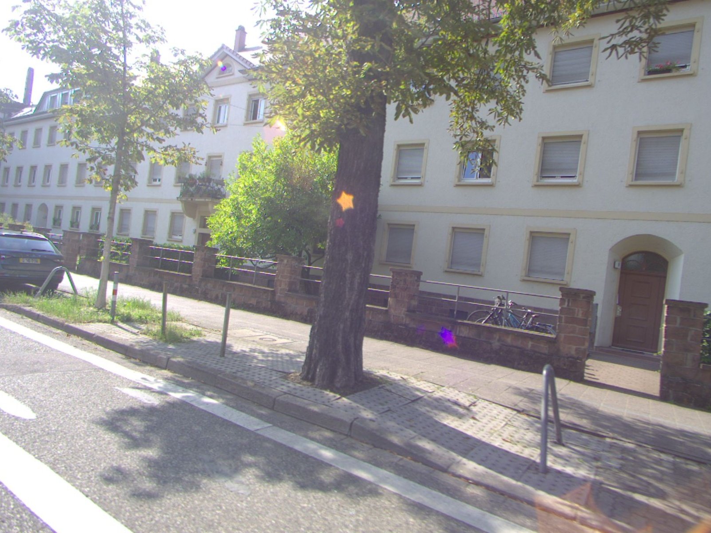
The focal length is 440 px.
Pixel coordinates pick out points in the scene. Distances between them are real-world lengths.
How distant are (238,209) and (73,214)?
24.0 meters

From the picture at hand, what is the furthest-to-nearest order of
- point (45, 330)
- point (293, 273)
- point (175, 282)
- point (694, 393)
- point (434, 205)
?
point (434, 205) → point (175, 282) → point (293, 273) → point (45, 330) → point (694, 393)

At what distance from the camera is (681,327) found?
678 cm

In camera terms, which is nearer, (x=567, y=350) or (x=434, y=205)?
(x=567, y=350)

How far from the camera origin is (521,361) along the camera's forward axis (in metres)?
8.08

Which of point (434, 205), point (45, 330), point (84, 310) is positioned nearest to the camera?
point (45, 330)

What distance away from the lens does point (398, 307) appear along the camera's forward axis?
9.78 metres

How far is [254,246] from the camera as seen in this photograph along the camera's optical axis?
1577 centimetres

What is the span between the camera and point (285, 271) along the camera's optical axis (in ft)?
38.8

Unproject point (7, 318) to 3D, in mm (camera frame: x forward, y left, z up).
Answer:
(8228, 6261, -909)

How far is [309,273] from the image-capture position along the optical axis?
1727cm

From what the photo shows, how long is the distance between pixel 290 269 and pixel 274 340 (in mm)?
3591

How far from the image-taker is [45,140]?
118 ft

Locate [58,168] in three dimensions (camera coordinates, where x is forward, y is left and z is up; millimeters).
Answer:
(34034, 21988, 6993)

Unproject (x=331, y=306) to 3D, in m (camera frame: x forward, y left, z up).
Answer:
(5.18, 0.28, -0.46)

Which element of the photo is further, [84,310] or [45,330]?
[84,310]

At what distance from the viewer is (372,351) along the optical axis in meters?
8.33

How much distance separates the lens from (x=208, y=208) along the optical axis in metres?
23.6

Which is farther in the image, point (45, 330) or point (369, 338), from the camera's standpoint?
point (369, 338)

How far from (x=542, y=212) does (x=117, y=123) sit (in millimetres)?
11786

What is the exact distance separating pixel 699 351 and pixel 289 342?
22.7ft

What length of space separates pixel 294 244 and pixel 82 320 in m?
7.41

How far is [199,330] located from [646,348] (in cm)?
1231
